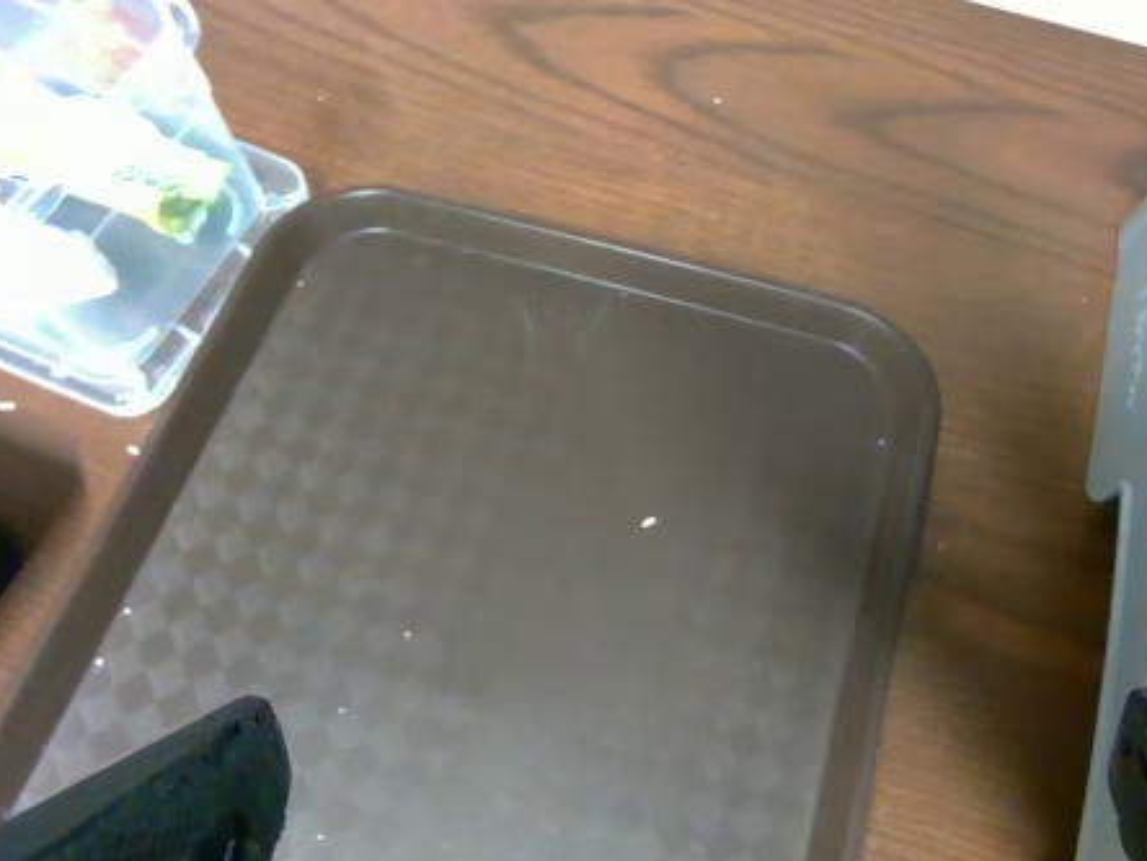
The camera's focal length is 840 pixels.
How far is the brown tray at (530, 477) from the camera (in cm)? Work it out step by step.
Physical span ≈ 30.5 cm
Edge pixels: (122, 502), (881, 696)
Apparent span = √((881 - 122)² + (696 - 502)²) = 783 px
Depth = focal length · physical span / apparent span = 840 · 30.5 / 783 = 32.7 cm
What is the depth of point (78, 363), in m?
0.348
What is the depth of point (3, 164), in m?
0.372
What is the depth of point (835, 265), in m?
0.387
